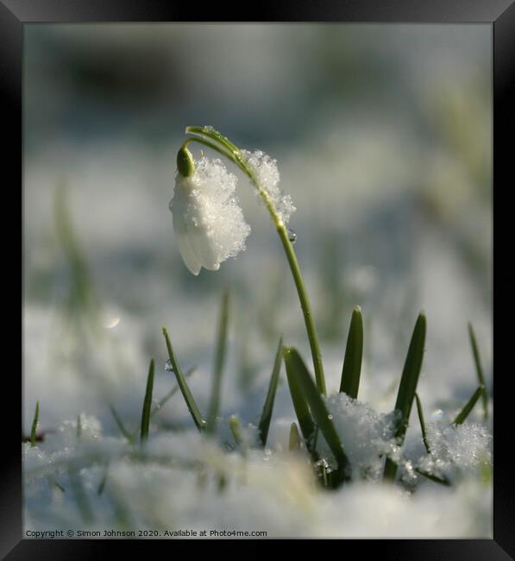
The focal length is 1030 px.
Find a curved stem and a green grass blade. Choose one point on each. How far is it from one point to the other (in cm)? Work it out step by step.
Curved stem: at (281, 236), depth ≈ 20.0 cm
Green grass blade: at (408, 387), depth ≈ 19.6 cm
Gap across the image ≈ 3.8 cm
Depth gap = 20.0 − 19.6 = 0.4 cm
Total distance = √(gap across the image² + depth gap²) = √(3.8² + 0.4²) = 3.8 cm
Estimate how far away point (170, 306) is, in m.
0.254
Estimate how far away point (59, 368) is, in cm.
22.2
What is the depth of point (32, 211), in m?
0.217
